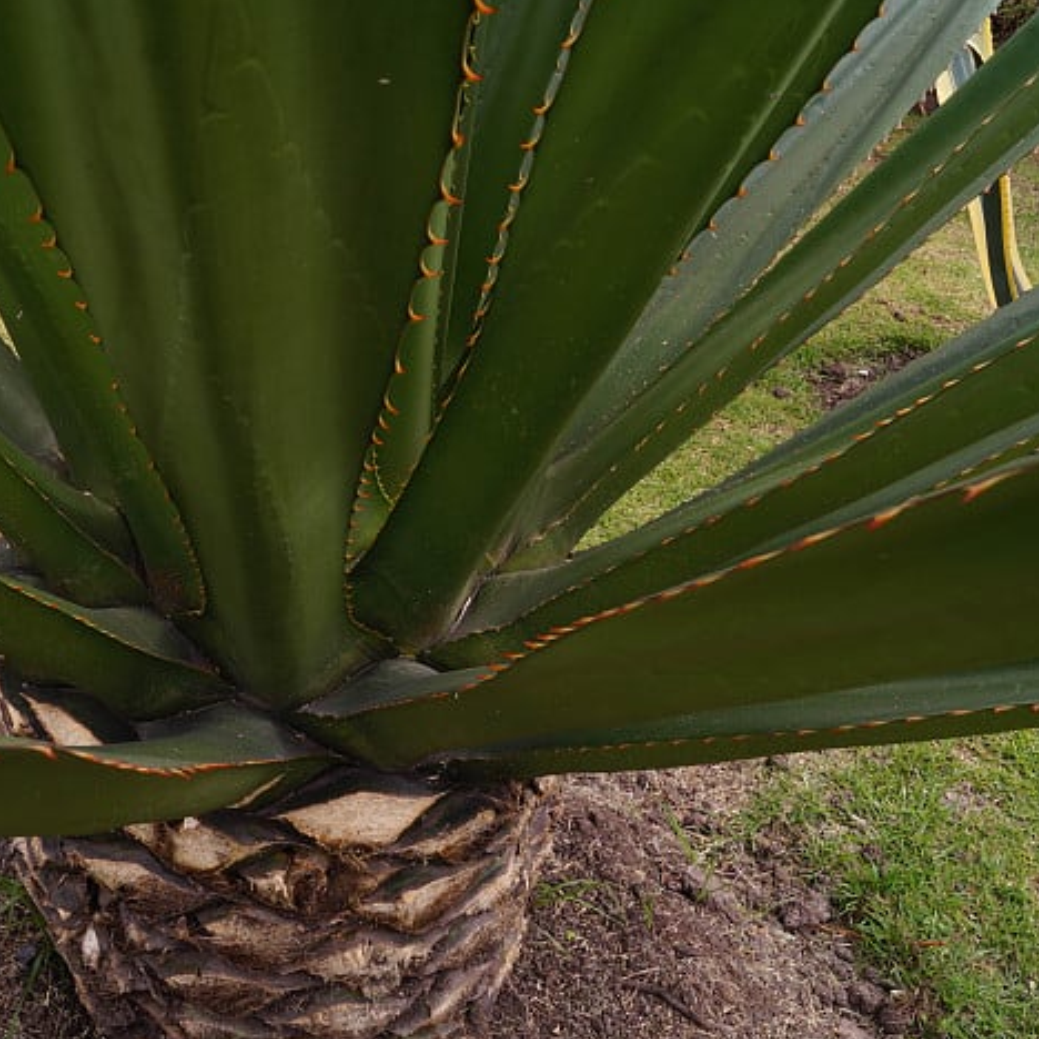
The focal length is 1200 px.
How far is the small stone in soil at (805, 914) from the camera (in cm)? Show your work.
Opposite edges: (778, 912), (832, 912)
Physical size ≈ 7.5 cm
Size in the image = 832 − 778 = 54 px
Depth = focal length × physical size / size in the image = 1200 × 7.5 / 54 = 166.7 cm
